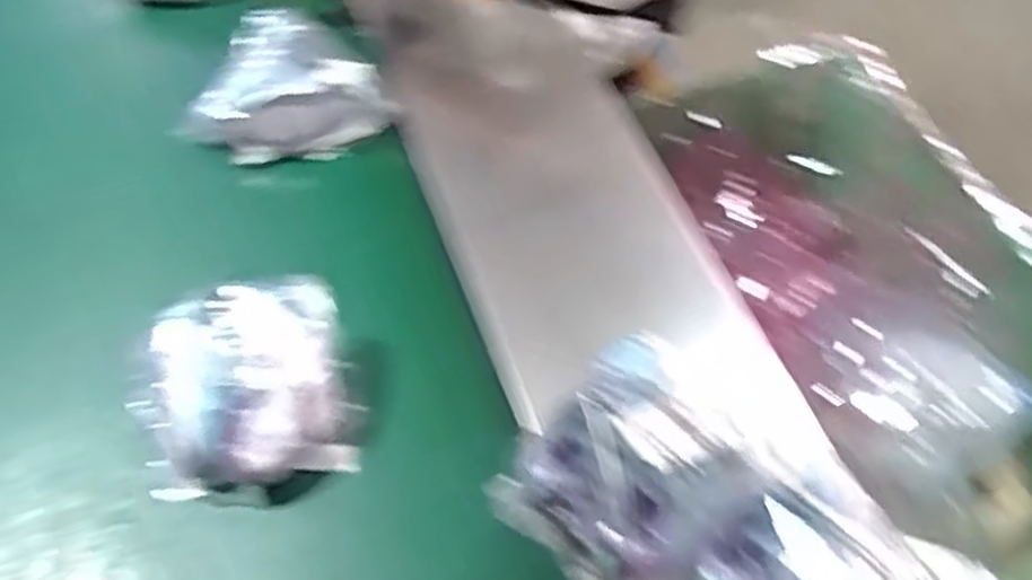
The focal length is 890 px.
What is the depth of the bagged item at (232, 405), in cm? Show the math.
Edge pixels: (125, 405), (368, 407)
Physical size ≈ 22.6 cm
Size in pixels = sqrt((368 - 125)^2 + (407 - 405)^2) = 243 px
Distance = focal length * physical size / size in pixels = 890 * 22.6 / 243 = 82.8 cm
